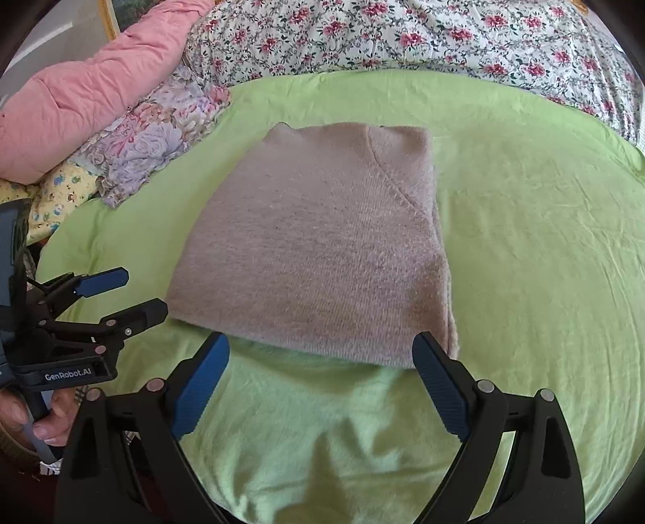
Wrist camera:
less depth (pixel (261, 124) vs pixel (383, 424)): pixel (383, 424)
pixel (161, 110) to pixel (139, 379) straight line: 64.3 cm
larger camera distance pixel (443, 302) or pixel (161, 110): pixel (161, 110)
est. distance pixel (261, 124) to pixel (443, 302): 49.7 cm
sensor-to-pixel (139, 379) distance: 15.8 cm
